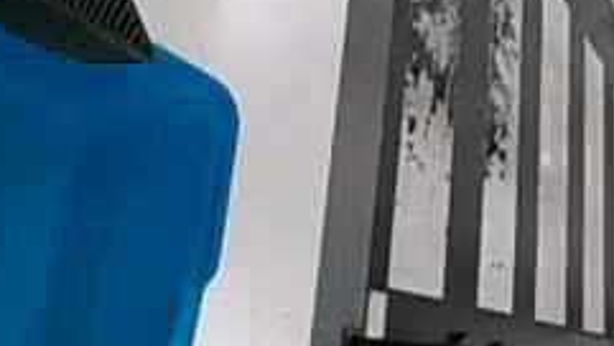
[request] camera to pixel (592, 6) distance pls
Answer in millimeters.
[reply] 4317mm
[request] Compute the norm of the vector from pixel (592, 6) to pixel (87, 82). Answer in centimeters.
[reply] 483.0cm
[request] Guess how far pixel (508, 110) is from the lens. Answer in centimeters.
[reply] 285.6cm
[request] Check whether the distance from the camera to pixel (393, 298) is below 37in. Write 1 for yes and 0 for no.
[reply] 0
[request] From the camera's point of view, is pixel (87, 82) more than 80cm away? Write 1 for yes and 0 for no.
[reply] 0
